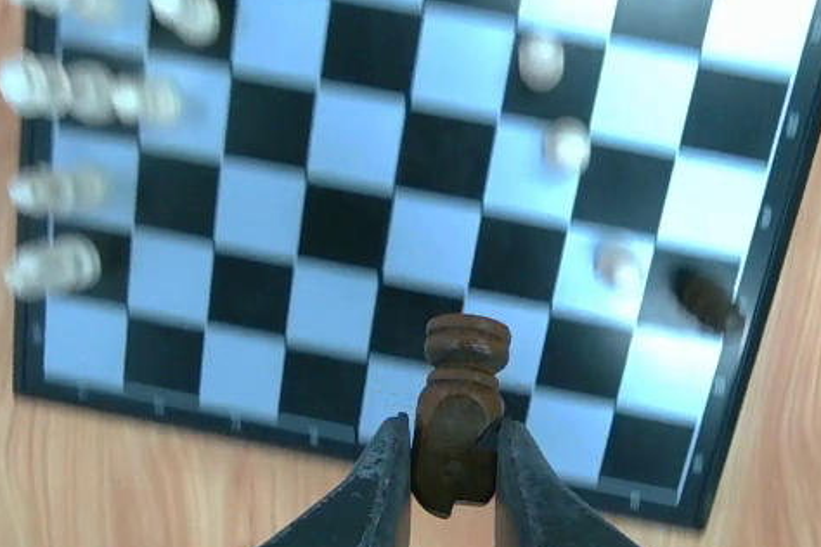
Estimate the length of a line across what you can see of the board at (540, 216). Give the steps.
Physical span ≈ 24.9 cm
Edge pixels: (106, 202), (788, 225)
Span in pixels = √((788 - 106)² + (225 - 202)²) = 682 px
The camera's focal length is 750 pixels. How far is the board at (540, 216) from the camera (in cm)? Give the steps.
Depth = focal length · physical span / span in pixels = 750 · 24.9 / 682 = 27.4 cm
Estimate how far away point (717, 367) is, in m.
0.278
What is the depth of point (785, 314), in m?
0.287
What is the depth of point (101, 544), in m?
0.334
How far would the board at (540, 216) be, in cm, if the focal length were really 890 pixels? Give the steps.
Depth = focal length · physical span / span in pixels = 890 · 24.9 / 682 = 32.5 cm
